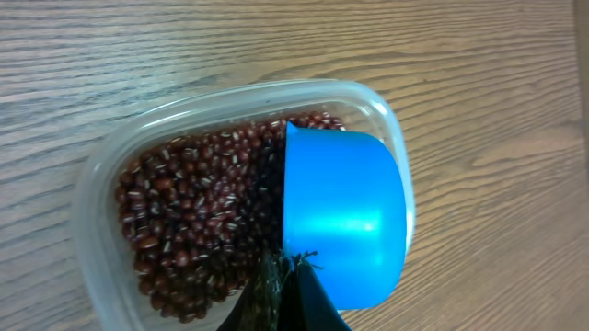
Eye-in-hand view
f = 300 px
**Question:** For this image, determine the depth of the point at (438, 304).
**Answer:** Approx. 29.5 centimetres

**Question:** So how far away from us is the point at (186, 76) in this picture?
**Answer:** Approx. 18.4 centimetres

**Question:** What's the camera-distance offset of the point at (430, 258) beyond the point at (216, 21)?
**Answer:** Approx. 9.5 centimetres

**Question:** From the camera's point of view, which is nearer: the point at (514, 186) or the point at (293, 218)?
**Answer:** The point at (293, 218)

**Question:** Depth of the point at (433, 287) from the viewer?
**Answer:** Approx. 29.0 centimetres

